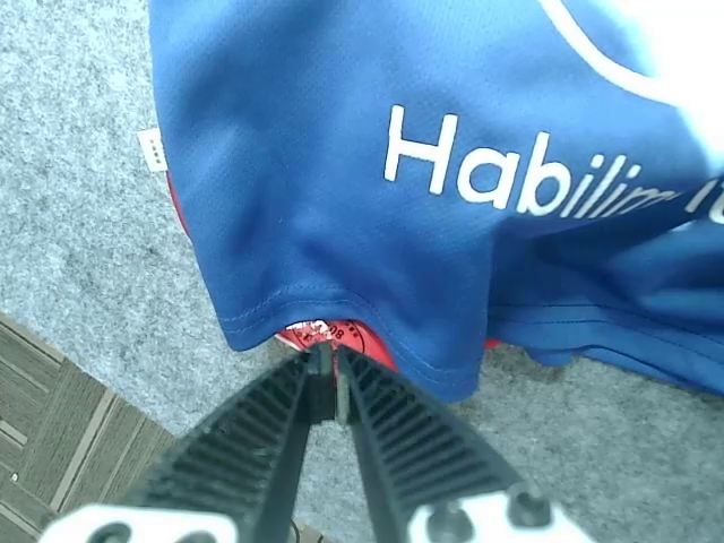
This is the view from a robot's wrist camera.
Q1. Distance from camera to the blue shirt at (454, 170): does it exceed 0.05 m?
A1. Yes.

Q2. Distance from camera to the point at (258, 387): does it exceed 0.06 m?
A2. Yes.

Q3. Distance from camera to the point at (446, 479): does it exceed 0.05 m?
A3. Yes.

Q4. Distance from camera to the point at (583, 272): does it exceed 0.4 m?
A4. No.

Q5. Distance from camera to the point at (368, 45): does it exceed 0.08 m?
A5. Yes.

